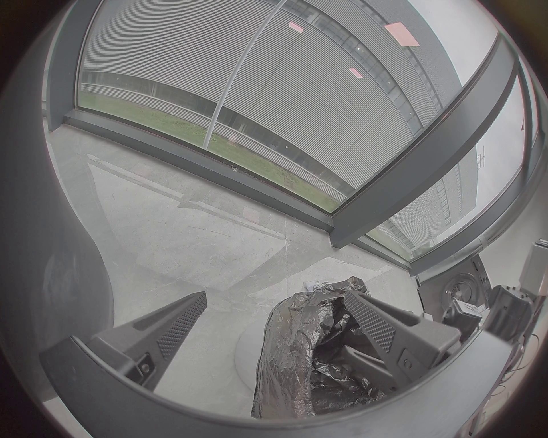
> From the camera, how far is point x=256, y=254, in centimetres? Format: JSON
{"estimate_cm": 42.9}
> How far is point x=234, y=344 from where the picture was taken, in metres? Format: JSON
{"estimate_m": 0.258}
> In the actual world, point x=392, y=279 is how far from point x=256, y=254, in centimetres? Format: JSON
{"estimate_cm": 110.4}
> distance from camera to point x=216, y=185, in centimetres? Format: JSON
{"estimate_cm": 49.4}
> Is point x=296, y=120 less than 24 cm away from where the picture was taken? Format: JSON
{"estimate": false}
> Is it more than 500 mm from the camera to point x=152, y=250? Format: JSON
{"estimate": false}
